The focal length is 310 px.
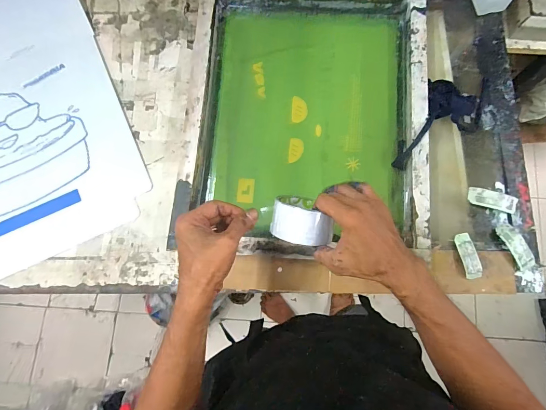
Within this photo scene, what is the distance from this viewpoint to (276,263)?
576 mm

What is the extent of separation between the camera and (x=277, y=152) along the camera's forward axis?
0.602m

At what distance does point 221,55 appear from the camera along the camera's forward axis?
0.637 m

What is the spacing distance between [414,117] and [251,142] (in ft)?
1.020

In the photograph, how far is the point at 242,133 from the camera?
2.014ft

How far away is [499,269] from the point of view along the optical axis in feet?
1.703

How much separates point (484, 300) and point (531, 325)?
0.595ft

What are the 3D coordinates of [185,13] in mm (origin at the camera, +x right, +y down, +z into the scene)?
(-183, -408, 665)

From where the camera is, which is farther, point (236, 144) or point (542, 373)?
point (542, 373)

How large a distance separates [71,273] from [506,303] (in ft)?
4.802

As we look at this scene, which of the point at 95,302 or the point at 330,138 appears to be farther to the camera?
the point at 95,302

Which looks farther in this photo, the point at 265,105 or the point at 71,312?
the point at 71,312

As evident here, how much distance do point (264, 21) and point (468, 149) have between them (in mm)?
488

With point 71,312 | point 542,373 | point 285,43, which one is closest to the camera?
point 285,43

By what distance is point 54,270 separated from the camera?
60.9 cm

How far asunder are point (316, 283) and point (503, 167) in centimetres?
41.6

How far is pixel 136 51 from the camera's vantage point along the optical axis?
66.2 centimetres

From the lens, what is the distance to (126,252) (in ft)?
1.979

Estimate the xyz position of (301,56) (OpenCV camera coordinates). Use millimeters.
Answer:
(59, -300, 613)

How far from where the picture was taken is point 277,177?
1.952 ft

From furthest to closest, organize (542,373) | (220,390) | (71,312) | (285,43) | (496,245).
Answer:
1. (71,312)
2. (542,373)
3. (285,43)
4. (496,245)
5. (220,390)

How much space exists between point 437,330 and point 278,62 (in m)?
0.544

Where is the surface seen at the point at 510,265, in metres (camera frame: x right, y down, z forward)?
(0.423, 0.107, 0.516)
